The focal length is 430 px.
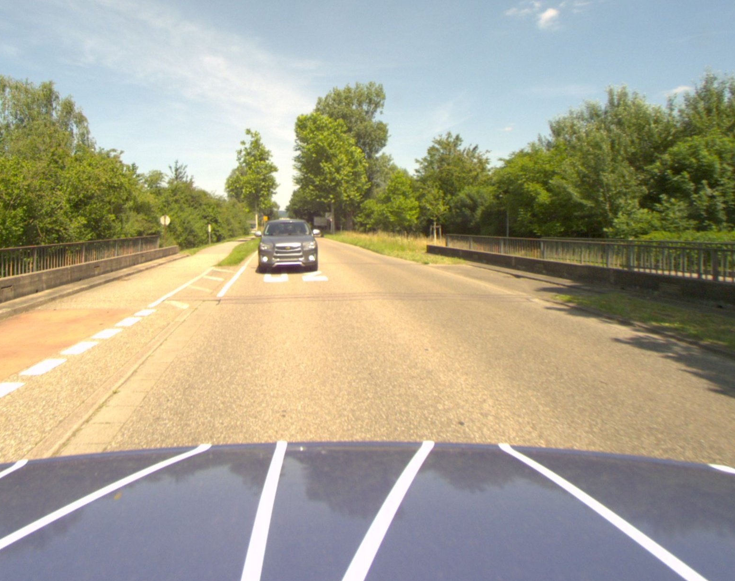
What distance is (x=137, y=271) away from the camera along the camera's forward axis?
42.8ft

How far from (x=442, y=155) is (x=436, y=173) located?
3.73m

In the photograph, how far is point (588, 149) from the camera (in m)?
25.4

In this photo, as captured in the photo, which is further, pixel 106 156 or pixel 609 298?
pixel 106 156

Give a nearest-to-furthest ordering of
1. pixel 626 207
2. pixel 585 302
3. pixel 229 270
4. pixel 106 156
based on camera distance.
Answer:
pixel 585 302
pixel 229 270
pixel 106 156
pixel 626 207

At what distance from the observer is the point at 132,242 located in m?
15.8

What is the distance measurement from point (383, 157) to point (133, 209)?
55834mm

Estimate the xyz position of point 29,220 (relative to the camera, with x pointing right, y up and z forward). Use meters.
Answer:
(-14.20, 2.79, 15.63)

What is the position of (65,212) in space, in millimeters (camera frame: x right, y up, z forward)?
(-11967, 2936, 14986)

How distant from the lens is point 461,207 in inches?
1991

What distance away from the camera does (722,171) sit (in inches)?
931

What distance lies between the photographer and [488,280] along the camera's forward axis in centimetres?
1289

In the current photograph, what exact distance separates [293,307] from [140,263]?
8.89 metres

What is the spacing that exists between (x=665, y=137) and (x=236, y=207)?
2227 inches

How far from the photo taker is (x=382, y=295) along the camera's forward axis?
31.7 ft

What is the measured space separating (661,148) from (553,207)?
613 centimetres

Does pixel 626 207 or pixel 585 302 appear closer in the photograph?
pixel 585 302

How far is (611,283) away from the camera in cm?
1058

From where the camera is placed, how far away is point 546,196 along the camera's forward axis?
29.5m

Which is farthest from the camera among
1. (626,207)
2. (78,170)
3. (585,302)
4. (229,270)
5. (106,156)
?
(626,207)

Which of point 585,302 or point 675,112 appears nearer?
point 585,302

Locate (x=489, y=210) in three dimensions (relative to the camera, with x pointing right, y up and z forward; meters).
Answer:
(10.36, 7.26, 40.82)

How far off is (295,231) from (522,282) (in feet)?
23.1
